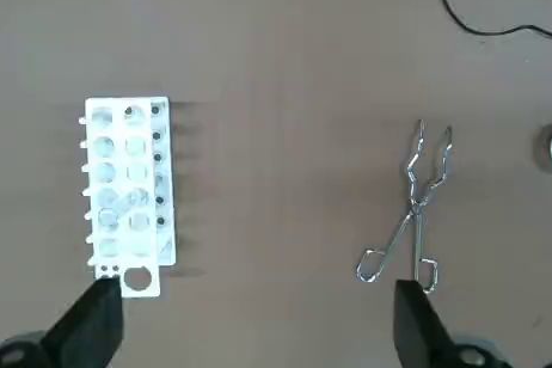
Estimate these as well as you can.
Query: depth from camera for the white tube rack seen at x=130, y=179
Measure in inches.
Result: Depth: 19.8 inches.
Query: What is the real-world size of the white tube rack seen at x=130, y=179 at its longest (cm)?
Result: 22.5 centimetres, roughly.
